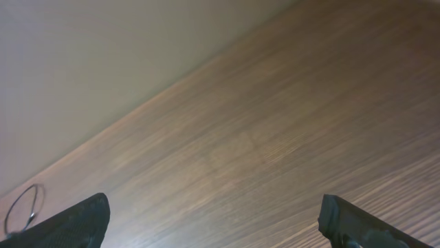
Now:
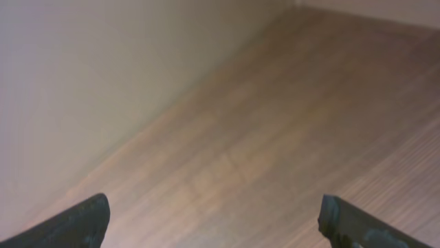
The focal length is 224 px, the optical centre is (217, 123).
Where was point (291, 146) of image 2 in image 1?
[317, 133]
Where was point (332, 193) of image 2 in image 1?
[355, 187]
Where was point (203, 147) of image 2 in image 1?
[223, 121]
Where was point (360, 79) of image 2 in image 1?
[404, 70]
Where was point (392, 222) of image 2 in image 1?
[416, 226]
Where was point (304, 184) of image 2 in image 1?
[327, 174]
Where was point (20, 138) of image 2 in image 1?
[36, 90]
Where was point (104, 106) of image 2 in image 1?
[121, 65]
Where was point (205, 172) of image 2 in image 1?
[223, 147]
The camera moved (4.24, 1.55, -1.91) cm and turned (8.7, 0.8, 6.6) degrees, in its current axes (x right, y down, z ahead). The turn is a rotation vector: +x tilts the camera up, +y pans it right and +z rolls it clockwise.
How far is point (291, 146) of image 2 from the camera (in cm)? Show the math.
Match in image 1: (317, 133)
Lens distortion: small
With the camera's turn undone = (317, 133) rotated by (-8.7, -0.8, -6.6) degrees = (317, 156)
Shift in x = 317 - 291 = 26 px
Pixels from centre = 317 - 217 = 100 px
Depth = (focal length * move right - pixels from centre * move ahead) / shift = (224 * 4.24 - 100 * (-1.91)) / 26 = (949.76 - (-191)) / 26 = 1140.76 / 26 = 43.9 cm
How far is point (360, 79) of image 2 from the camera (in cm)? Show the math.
Match in image 1: (404, 70)
Lens distortion: small
With the camera's turn undone = (404, 70) rotated by (-8.7, -0.8, -6.6) degrees = (388, 85)
Shift in x = 388 - 360 = 28 px
Pixels from centre = 388 - 217 = 171 px
Depth = (focal length * move right - pixels from centre * move ahead) / shift = (224 * 4.24 - 171 * (-1.91)) / 28 = (949.76 - (-326.61)) / 28 = 1276.37 / 28 = 45.6 cm
